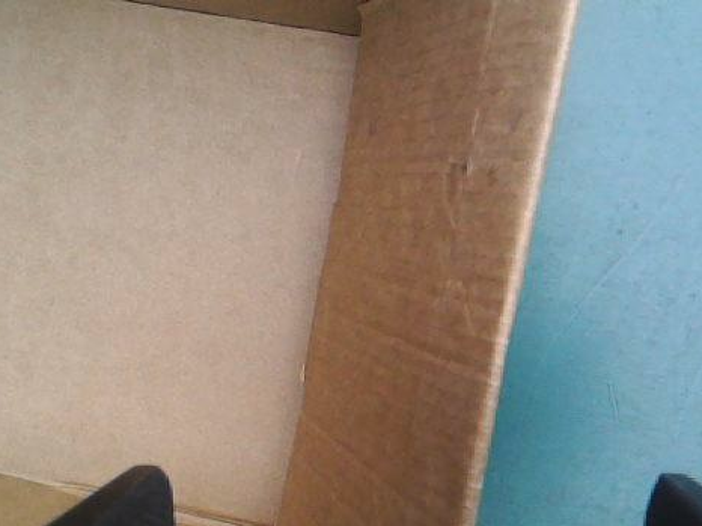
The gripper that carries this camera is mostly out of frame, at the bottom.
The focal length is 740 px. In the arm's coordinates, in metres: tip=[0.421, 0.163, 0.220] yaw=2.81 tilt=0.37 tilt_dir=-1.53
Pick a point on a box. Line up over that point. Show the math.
Box: at (410, 347)
Spot straight below the gripper: (426, 482)
Error right in the image ≈ -0.007 m
Error up in the image ≈ 0.026 m
Image right, in the arm's axes = (cos(yaw), sin(yaw)) = (cos(2.81), sin(2.81)) = (-0.946, 0.326)
Image up, in the arm's axes = (-sin(yaw), cos(yaw)) = (-0.326, -0.946)
Move = error right × image right + error up × image up = -0.007 × (-0.946, 0.326) + 0.026 × (-0.326, -0.946) = (-0.002, -0.027) m
Goal = tip + move = (0.421, 0.163) + (-0.002, -0.027) = (0.419, 0.136) m
Length of the move = √((-0.002)² + (-0.027)²) = 0.027 m
Lined up already (within 0.02 m)? 0.027 ≥ 0.02, so no
